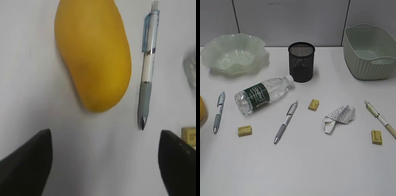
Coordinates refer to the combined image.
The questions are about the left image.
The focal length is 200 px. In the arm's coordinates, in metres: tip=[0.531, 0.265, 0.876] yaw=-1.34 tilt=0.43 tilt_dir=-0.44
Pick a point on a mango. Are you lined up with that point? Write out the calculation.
Mango: at (94, 53)
Where the gripper would land: (77, 116)
Offset right in the picture: about 0.005 m
Offset up in the picture: about 0.060 m
Picture right, in the arm's axes = (cos(yaw), sin(yaw)) = (cos(-1.34), sin(-1.34)) = (0.229, -0.973)
Picture up, in the arm's axes = (-sin(yaw), cos(yaw)) = (0.973, 0.229)
Move = offset right * picture right + offset up * picture up = 0.005 * (0.229, -0.973) + 0.060 * (0.973, 0.229) = (0.060, 0.009) m
Target = tip + move = (0.531, 0.265) + (0.060, 0.009) = (0.591, 0.274) m
Length of the move = sqrt(0.060^2 + 0.009^2) = 0.061 m
Lined up (within 0.02 m)? 0.061 >= 0.02, so no
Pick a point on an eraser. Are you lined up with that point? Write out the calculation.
Eraser: at (195, 136)
Where the gripper would land: (77, 116)
Offset right in the picture: about 0.139 m
Offset up in the picture: about -0.028 m
Picture right, in the arm's axes = (cos(yaw), sin(yaw)) = (cos(-1.34), sin(-1.34)) = (0.229, -0.973)
Picture up, in the arm's axes = (-sin(yaw), cos(yaw)) = (0.973, 0.229)
Move = offset right * picture right + offset up * picture up = 0.139 * (0.229, -0.973) + (-0.028) * (0.973, 0.229) = (0.005, -0.142) m
Target = tip + move = (0.531, 0.265) + (0.005, -0.142) = (0.536, 0.123) m
Length of the move = sqrt(0.005^2 + (-0.142)^2) = 0.142 m
Lined up (within 0.02 m)? 0.142 >= 0.02, so no
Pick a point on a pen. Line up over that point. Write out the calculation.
Pen: at (147, 69)
Where the gripper would land: (77, 116)
Offset right in the picture: about 0.078 m
Offset up in the picture: about 0.052 m
Picture right, in the arm's axes = (cos(yaw), sin(yaw)) = (cos(-1.34), sin(-1.34)) = (0.229, -0.973)
Picture up, in the arm's axes = (-sin(yaw), cos(yaw)) = (0.973, 0.229)
Move = offset right * picture right + offset up * picture up = 0.078 * (0.229, -0.973) + 0.052 * (0.973, 0.229) = (0.068, -0.064) m
Target = tip + move = (0.531, 0.265) + (0.068, -0.064) = (0.599, 0.201) m
Length of the move = sqrt(0.068^2 + (-0.064)^2) = 0.093 m
Lined up before moving (within 0.02 m)? 0.093 >= 0.02, so no
